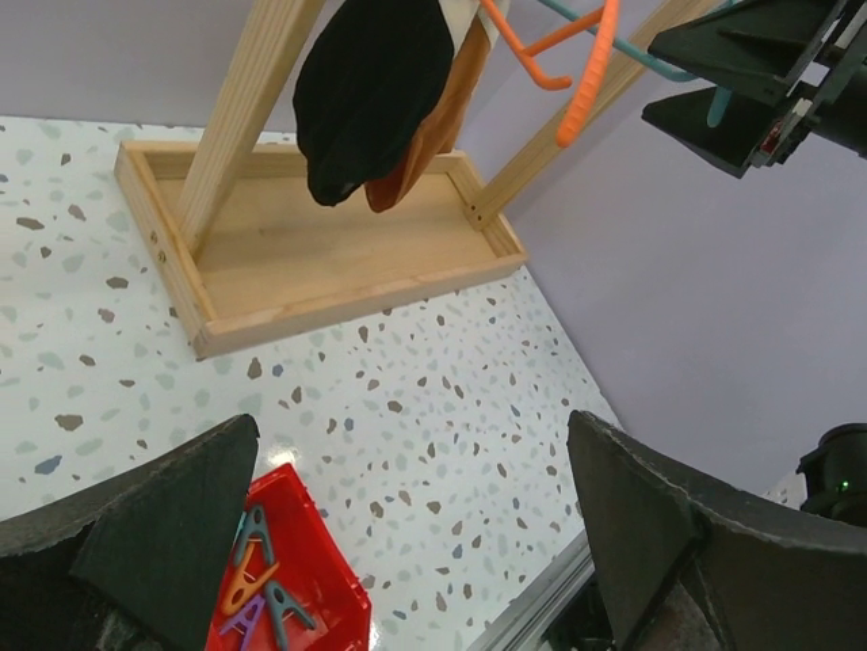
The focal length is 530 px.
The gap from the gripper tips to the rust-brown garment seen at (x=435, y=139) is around 42.8cm.
